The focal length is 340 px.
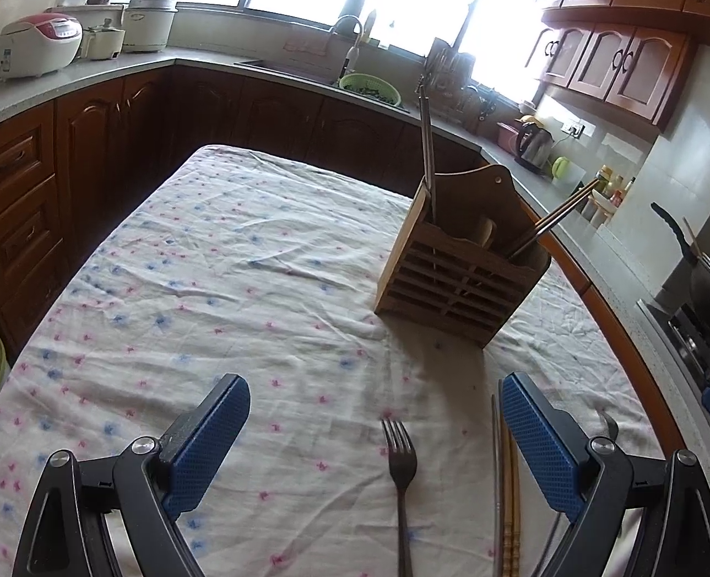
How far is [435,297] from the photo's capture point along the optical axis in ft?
1.132

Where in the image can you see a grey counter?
[58, 80]

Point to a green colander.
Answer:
(369,89)

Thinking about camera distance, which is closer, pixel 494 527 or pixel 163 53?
pixel 494 527

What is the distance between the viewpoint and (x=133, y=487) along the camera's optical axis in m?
0.054

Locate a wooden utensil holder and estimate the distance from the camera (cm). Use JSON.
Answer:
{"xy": [458, 279], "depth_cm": 32.8}

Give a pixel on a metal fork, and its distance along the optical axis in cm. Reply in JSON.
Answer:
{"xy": [402, 494], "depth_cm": 21.5}

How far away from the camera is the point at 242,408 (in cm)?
10.5

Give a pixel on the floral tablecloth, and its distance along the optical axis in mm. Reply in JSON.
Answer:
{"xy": [223, 273], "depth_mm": 330}

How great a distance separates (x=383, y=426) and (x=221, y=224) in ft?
0.974

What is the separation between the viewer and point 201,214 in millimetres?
391

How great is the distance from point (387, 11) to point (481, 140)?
38.77 inches

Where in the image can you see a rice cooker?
(38, 44)

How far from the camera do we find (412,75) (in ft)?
5.196

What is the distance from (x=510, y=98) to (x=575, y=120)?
19.71 inches

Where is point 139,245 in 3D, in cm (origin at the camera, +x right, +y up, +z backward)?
(-23.5, 4.5, -31.4)

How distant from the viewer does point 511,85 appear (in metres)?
1.722

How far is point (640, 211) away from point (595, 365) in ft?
2.444

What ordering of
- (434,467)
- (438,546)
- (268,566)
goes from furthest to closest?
(434,467), (438,546), (268,566)

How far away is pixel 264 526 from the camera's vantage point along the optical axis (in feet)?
0.561

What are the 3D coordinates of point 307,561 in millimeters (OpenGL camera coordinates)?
(-32, -170, -161)

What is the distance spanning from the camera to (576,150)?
4.569ft

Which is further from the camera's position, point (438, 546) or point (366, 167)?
point (366, 167)
